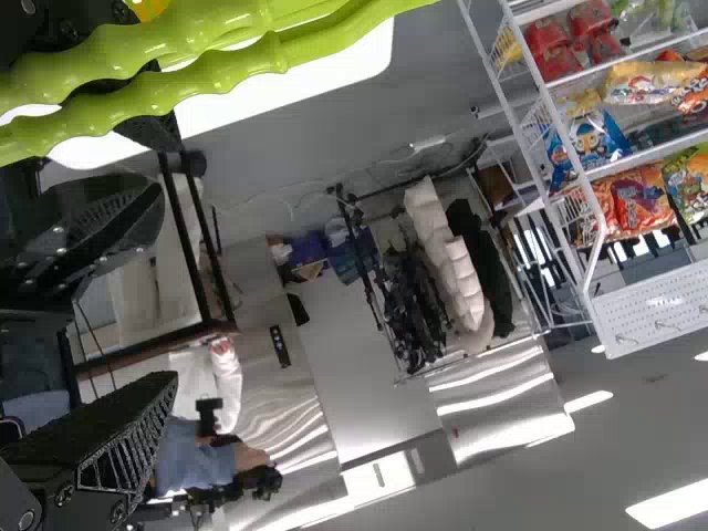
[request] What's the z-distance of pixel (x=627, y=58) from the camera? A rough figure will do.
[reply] ~1.2 m.
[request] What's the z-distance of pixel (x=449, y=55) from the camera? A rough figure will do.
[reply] ~2.2 m.
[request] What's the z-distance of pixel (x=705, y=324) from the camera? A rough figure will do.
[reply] ~1.3 m.
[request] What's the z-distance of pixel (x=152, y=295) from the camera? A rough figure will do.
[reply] ~1.9 m.
